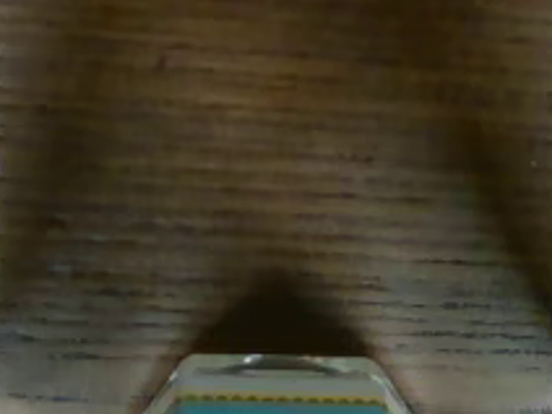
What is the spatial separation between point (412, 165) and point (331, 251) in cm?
1.4

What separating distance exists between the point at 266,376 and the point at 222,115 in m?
0.032

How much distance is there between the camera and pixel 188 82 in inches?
3.43

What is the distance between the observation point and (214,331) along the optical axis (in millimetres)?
105

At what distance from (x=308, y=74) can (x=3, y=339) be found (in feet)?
0.175

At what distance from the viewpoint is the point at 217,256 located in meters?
0.099

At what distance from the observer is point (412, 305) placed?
10.2 centimetres

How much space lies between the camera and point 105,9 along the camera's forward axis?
3.28 inches

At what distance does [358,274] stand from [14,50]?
45mm

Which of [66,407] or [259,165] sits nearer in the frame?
[259,165]

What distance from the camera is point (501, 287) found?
10.0cm

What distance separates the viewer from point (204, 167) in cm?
9.2

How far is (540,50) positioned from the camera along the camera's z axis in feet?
0.275

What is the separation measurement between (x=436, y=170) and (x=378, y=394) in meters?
0.027

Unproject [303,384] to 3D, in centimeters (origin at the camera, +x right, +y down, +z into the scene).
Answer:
(0.3, 2.1, 9.8)

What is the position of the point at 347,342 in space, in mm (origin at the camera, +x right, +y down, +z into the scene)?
(9, 17, 105)

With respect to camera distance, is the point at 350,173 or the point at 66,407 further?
the point at 66,407

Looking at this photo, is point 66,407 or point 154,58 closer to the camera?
point 154,58

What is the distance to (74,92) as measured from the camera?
8.8cm

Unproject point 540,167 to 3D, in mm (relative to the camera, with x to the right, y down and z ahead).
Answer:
(29, -4, 91)
